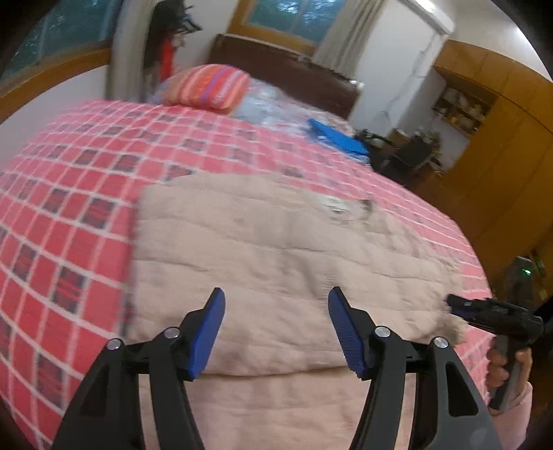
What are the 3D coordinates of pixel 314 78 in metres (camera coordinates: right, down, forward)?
(0.423, -1.795, 1.928)

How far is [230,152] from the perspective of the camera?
0.36 metres

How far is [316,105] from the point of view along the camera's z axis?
216.7 centimetres

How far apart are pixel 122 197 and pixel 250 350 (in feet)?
0.79

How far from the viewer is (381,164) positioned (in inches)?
73.52

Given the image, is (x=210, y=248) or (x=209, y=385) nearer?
(x=209, y=385)

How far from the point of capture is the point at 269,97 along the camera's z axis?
1734 millimetres

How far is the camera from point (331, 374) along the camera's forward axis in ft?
0.51

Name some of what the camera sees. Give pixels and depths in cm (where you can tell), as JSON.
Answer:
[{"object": "striped pillow", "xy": [207, 88], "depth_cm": 91.2}, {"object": "bed", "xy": [69, 207]}]

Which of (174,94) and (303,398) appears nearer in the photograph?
(303,398)

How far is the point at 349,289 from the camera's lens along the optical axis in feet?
0.66

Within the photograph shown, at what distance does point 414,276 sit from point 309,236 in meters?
0.19

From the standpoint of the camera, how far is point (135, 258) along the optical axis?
0.15 m

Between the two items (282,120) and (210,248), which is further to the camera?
(282,120)

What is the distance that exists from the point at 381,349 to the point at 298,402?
11.4 centimetres

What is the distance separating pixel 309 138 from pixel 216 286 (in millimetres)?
1445

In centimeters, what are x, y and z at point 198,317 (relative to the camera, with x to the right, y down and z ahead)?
(-3.5, 3.7, 8.5)

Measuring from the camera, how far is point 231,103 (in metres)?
0.99
